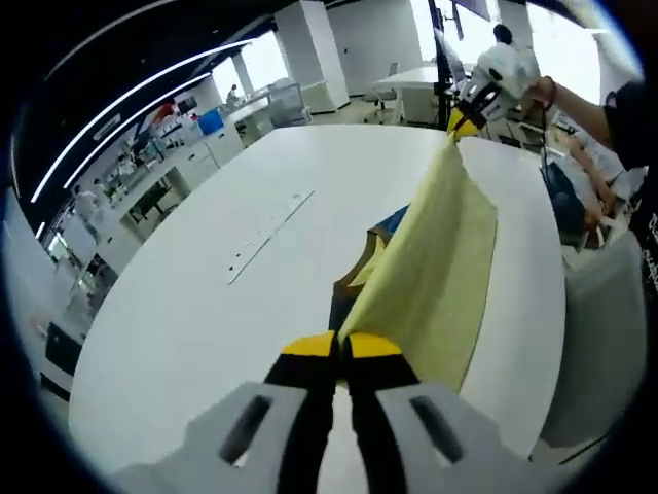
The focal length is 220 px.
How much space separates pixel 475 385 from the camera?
0.603 ft

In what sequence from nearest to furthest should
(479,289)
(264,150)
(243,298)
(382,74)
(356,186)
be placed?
(479,289) → (243,298) → (356,186) → (264,150) → (382,74)

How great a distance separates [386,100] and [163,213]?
353.5cm

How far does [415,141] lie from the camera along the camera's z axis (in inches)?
23.87

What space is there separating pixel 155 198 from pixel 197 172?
1.102m

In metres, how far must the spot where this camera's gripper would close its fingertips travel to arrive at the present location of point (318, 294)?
0.209

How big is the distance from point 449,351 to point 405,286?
12.4 cm

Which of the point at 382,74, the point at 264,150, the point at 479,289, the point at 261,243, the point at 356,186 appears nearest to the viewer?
the point at 479,289

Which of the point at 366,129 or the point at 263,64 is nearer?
the point at 366,129

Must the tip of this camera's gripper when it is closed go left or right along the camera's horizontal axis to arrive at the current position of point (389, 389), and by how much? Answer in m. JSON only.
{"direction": "right", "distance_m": 0.021}

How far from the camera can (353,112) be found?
3.422 metres

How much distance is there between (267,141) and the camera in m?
0.921

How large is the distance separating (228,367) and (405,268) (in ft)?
0.998

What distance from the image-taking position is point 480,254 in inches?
10.69

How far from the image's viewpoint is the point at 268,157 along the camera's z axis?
0.763 metres

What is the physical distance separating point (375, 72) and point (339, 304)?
5.100m

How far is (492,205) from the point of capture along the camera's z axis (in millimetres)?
346

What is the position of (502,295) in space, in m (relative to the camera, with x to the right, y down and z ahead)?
(0.242, 0.078, 0.248)

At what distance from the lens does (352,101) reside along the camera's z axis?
412.9cm

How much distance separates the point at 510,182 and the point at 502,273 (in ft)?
0.938

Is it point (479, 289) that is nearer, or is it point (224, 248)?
point (479, 289)

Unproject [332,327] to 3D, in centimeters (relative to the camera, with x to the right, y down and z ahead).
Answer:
(-0.8, 11.7, 28.6)

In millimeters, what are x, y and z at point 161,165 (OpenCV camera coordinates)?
(-2208, -976, 1915)

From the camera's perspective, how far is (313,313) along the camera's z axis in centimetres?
30.9

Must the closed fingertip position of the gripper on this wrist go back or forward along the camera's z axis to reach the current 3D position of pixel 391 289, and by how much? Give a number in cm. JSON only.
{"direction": "forward", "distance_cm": 2.0}

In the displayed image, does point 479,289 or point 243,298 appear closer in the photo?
point 479,289

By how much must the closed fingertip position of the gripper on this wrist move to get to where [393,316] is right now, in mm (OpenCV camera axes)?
(41, 1, 21)
